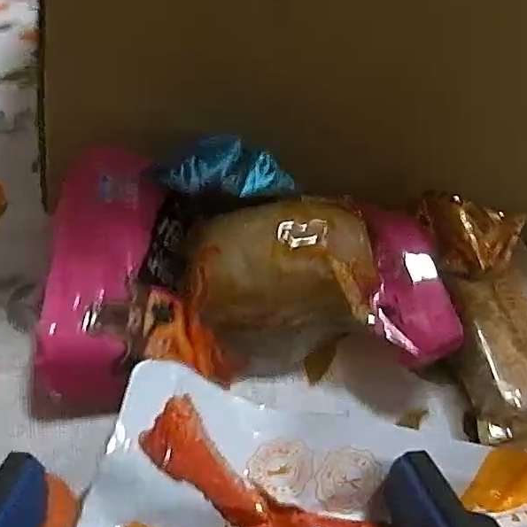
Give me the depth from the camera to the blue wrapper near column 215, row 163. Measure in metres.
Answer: 0.145
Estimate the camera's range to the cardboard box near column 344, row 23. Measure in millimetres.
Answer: 135
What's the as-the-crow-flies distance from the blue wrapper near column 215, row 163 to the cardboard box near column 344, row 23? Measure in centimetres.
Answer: 5.6
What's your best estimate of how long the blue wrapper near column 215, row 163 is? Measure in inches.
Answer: 1.4
